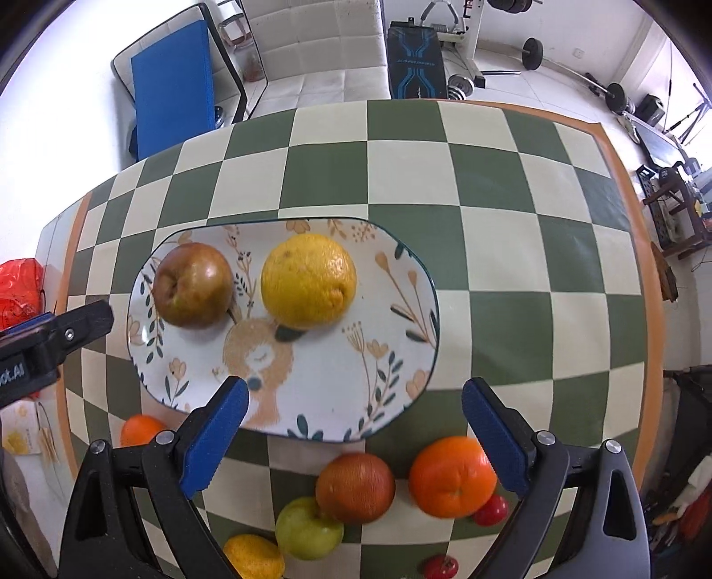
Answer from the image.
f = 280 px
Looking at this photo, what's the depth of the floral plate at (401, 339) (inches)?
Approximately 7.5in.
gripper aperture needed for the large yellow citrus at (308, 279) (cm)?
Approximately 5.9cm.
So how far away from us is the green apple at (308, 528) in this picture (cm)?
Approximately 14.4cm.
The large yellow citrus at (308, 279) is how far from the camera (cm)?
Approximately 15.1cm.
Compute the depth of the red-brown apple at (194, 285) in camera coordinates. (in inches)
Approximately 6.4in.
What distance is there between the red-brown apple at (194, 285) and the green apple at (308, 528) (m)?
Approximately 0.188m.
